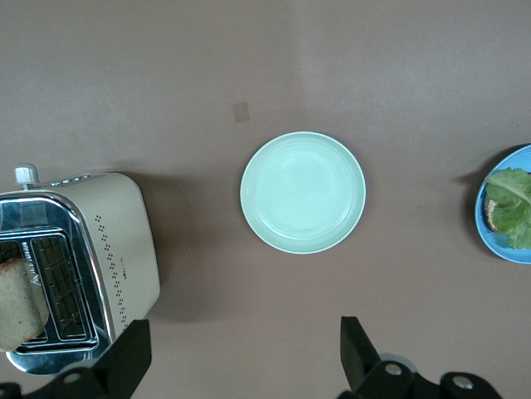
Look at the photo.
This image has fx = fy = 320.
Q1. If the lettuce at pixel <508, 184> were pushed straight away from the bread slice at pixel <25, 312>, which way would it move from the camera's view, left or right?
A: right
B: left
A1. A

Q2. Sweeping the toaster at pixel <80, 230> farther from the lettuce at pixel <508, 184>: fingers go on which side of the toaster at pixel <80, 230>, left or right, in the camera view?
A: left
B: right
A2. B

